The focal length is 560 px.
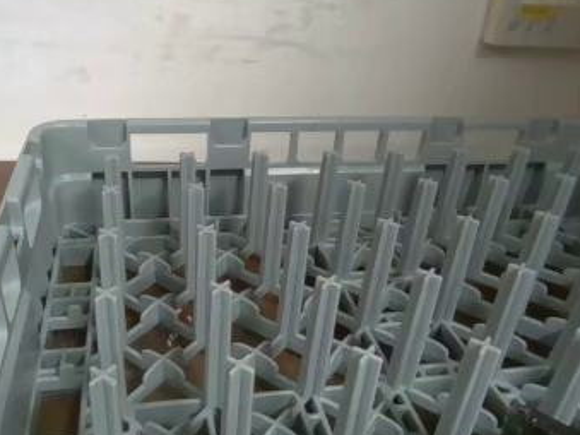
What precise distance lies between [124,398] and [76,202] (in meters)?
0.193

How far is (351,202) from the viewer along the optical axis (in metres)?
0.421

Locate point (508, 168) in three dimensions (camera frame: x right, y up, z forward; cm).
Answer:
(18.3, 4.1, 49.0)

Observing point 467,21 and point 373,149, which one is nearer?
point 373,149

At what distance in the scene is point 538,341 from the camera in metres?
0.392

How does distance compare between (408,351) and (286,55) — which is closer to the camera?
(408,351)

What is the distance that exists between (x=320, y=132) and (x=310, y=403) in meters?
0.278

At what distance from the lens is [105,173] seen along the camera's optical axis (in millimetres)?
426

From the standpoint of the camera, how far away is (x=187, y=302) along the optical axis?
39.0cm

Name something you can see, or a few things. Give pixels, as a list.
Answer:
- rack (375, 266)

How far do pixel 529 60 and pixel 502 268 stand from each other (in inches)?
11.76

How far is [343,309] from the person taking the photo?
1.307ft

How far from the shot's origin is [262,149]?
1.596ft

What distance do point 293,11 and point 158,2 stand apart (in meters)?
0.137

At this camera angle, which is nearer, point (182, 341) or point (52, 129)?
point (182, 341)

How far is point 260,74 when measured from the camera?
23.57 inches

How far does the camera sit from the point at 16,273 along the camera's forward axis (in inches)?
10.26

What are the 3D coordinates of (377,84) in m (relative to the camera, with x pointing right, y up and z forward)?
(0.094, 0.147, 0.631)
